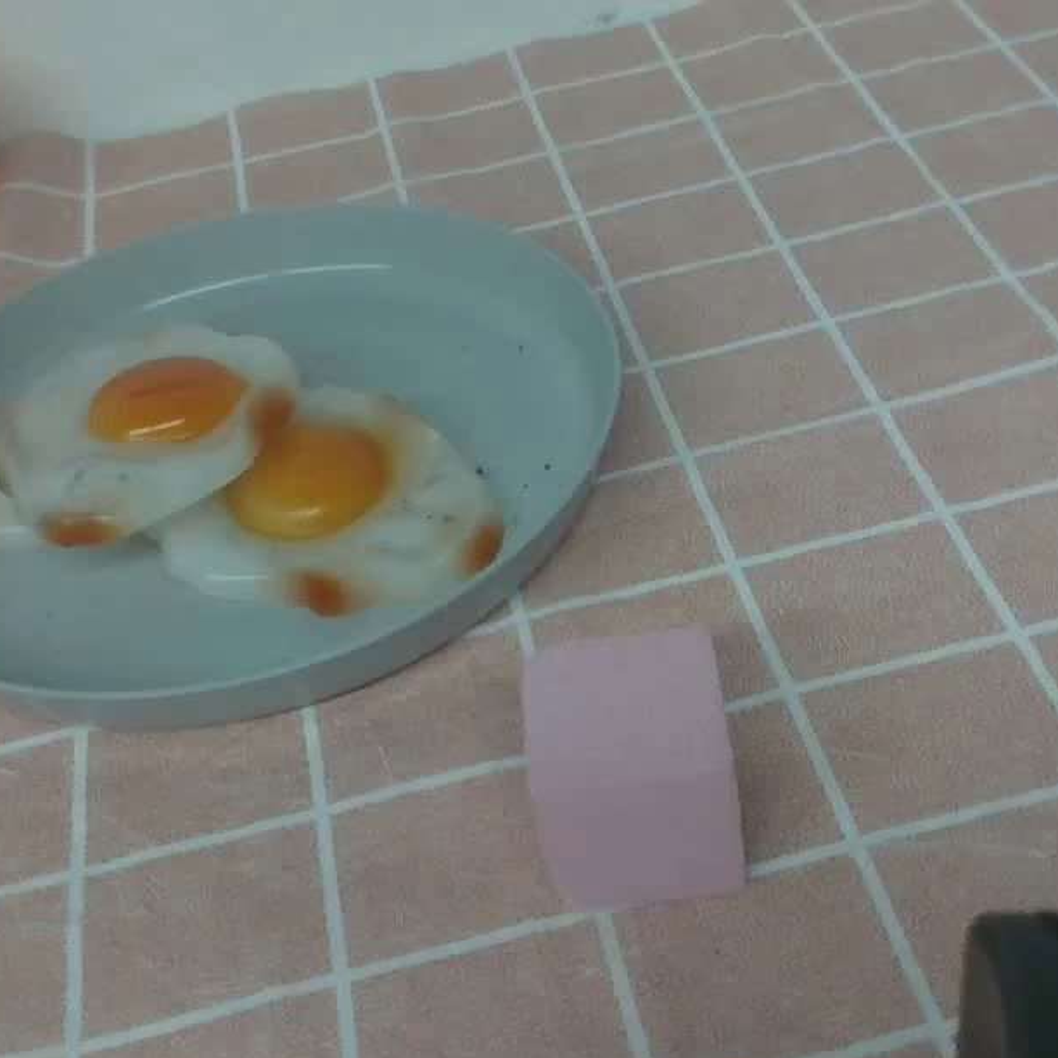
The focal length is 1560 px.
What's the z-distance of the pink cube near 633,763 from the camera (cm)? Around 26.5 cm.
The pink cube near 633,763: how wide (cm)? About 3.5 cm.
